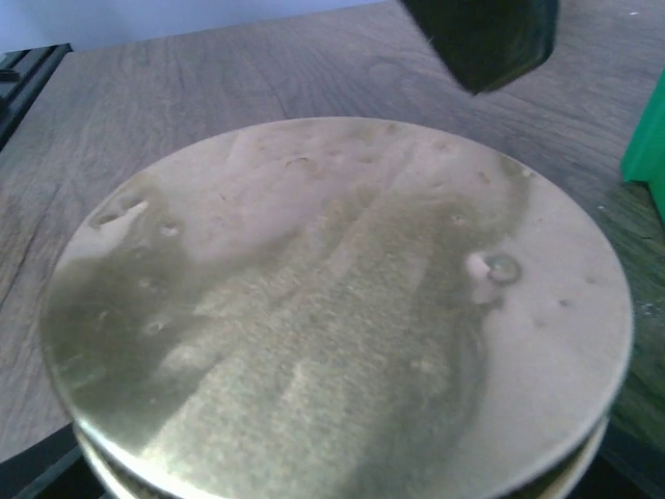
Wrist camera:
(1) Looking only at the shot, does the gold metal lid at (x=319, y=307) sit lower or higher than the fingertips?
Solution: higher
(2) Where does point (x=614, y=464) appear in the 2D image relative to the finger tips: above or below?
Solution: below
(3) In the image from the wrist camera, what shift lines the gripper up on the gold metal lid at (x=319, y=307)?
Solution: 0.003 metres to the left, 0.042 metres up
